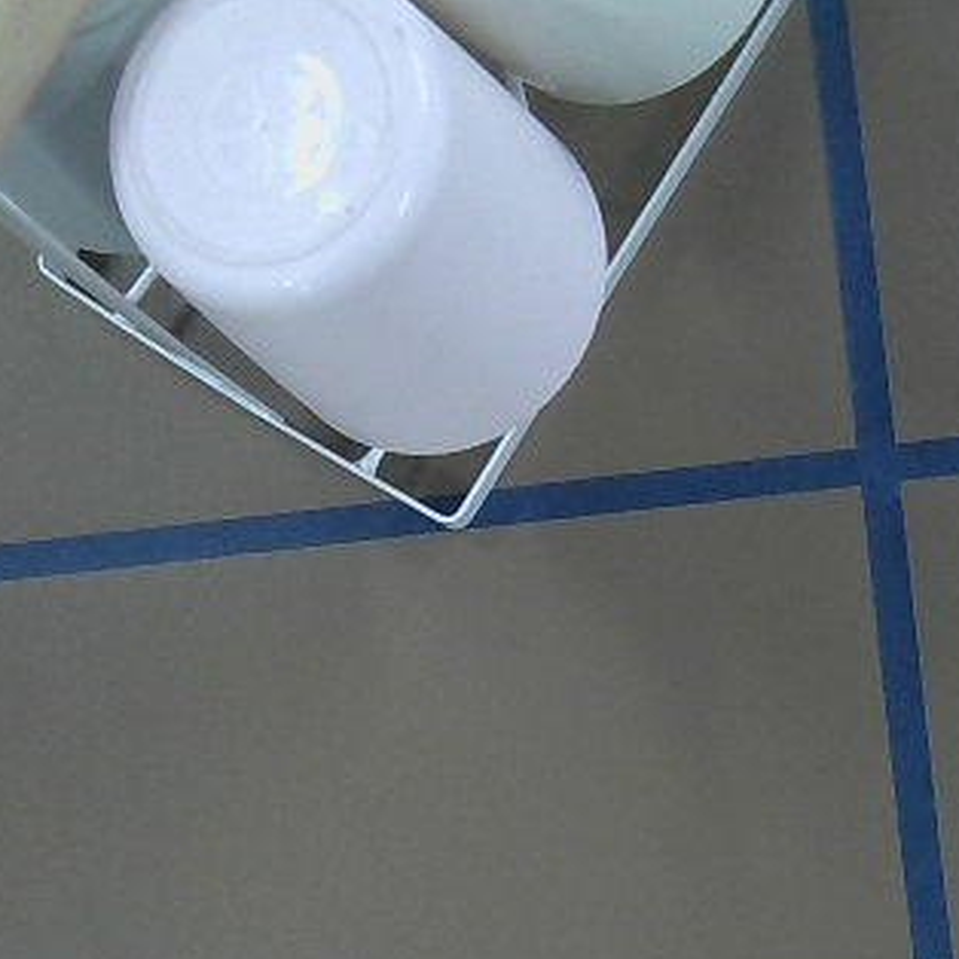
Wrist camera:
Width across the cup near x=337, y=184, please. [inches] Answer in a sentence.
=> The cup near x=337, y=184 is roughly 2.4 inches across.
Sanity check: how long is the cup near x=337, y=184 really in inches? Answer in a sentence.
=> In the real world, the longest dimension of the cup near x=337, y=184 is about 3.8 inches.
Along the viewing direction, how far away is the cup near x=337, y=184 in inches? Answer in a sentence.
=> The range from the camera to the cup near x=337, y=184 is 8.7 inches.
